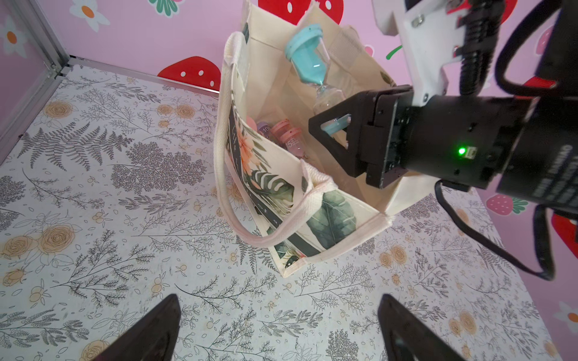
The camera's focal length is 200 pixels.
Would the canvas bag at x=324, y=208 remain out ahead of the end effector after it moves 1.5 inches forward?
yes
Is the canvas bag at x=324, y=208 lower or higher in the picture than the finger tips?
higher
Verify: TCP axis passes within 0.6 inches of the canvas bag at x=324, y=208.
no
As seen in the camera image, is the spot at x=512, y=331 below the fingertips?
yes
